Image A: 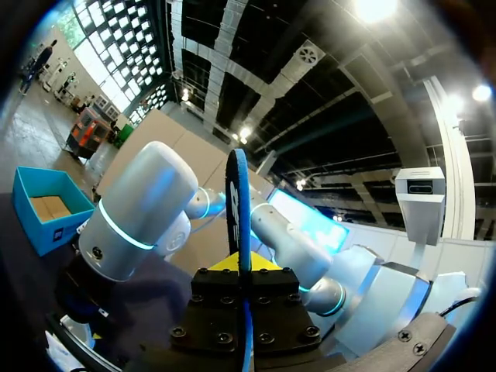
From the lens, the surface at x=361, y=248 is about 0.43 meters away.
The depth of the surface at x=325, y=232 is 1.67 meters.
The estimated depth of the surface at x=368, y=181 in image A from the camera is 5.32 meters.
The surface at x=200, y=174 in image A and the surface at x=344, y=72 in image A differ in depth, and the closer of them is the surface at x=200, y=174 in image A.
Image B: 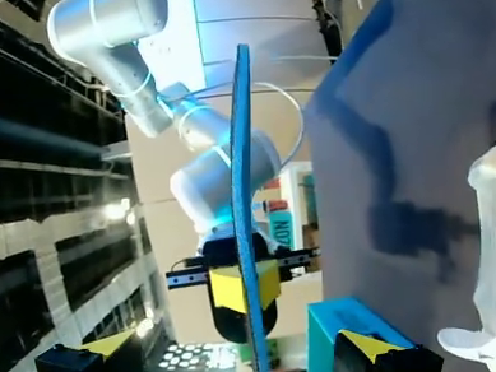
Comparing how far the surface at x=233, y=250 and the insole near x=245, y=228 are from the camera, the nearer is the insole near x=245, y=228.
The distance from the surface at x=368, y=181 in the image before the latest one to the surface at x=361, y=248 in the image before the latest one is 6.71 meters.
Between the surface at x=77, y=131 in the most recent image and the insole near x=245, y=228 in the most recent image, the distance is 7.47 meters.
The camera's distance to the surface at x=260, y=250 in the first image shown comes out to 2.06 meters.
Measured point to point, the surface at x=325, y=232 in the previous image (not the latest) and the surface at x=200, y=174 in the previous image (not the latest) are 1.73 meters apart.
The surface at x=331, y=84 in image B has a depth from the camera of 0.71 meters.
